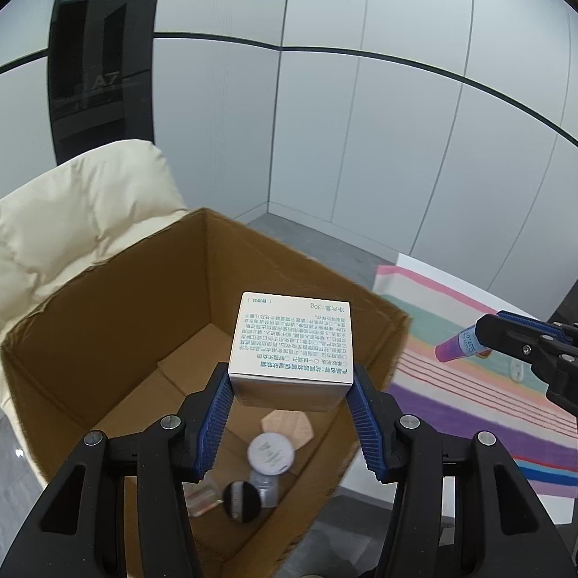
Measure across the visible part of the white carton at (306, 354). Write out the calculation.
True size ≈ 5.1 cm
Opposite edges: (231, 347), (353, 359)
Apparent size = √((353 - 231)² + (359 - 347)²) = 123 px
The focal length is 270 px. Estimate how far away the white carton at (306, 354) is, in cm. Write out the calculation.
Distance = focal length × true size / apparent size = 270 × 5.1 / 123 = 11.2 cm
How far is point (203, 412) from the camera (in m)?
0.08
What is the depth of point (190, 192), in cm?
107.5
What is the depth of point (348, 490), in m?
0.27
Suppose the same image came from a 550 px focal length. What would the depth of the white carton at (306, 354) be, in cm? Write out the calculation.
Distance = focal length × true size / apparent size = 550 × 5.1 / 123 = 22.8 cm
